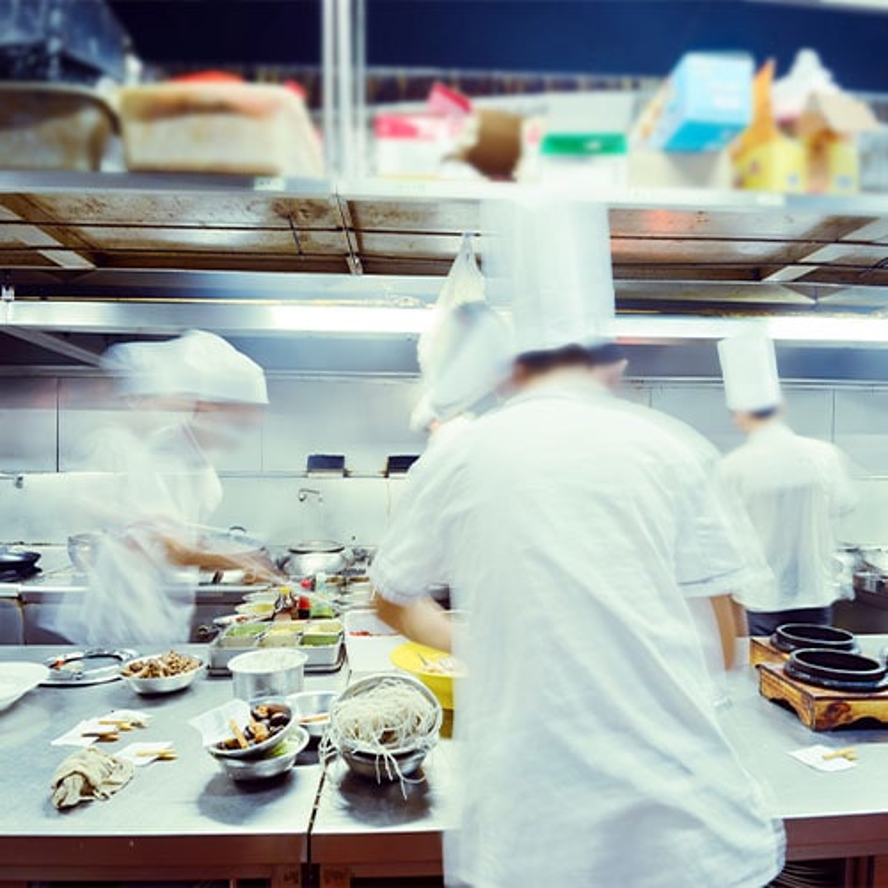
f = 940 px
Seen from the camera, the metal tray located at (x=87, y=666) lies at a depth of 2.35 m.
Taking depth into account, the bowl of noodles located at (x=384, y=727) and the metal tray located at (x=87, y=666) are 0.98 m apart.
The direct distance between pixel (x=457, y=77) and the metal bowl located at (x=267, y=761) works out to 1.29 m.
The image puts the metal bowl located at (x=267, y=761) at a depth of 1.73 m.
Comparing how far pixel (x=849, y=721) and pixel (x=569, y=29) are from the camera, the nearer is pixel (x=569, y=29).
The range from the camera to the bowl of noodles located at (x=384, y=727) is 1.76 m.
